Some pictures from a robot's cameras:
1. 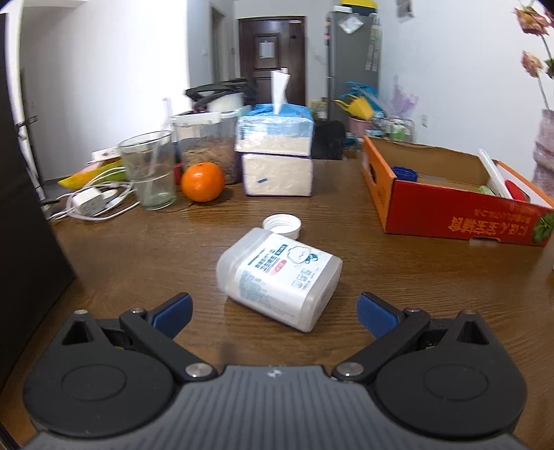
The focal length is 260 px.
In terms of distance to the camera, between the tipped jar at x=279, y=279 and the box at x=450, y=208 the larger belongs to the box.
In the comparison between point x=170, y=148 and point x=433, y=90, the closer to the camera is point x=170, y=148.
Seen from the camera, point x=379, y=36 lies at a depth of 2.04 m.
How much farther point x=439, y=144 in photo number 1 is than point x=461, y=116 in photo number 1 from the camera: 0.29 m.
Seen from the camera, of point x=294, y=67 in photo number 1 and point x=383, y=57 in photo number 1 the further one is point x=294, y=67 in photo number 1.
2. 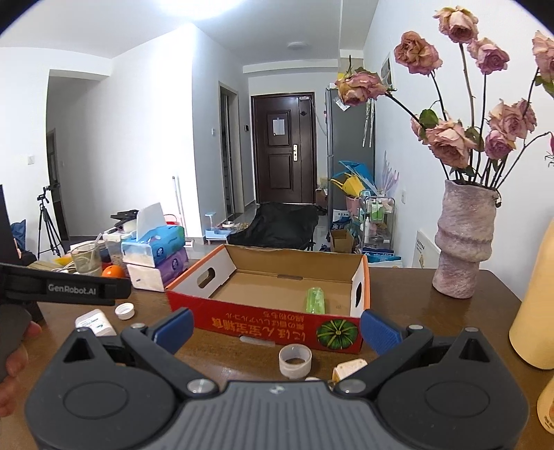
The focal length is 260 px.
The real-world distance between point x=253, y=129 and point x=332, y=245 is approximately 3.19 m.
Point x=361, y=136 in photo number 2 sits 2.63 m from the camera.
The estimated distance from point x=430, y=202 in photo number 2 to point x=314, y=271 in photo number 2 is 1.01 m.
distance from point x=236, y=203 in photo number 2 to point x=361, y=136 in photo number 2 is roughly 2.23 m
